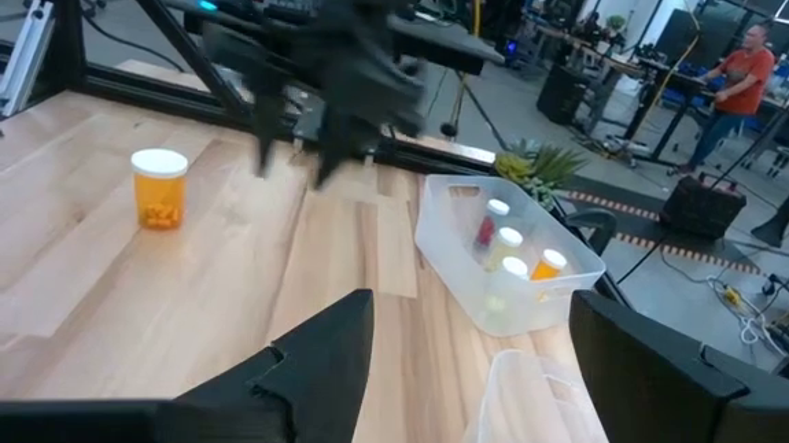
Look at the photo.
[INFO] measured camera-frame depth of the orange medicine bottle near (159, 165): 395 millimetres
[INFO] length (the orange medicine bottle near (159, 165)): 74 millimetres
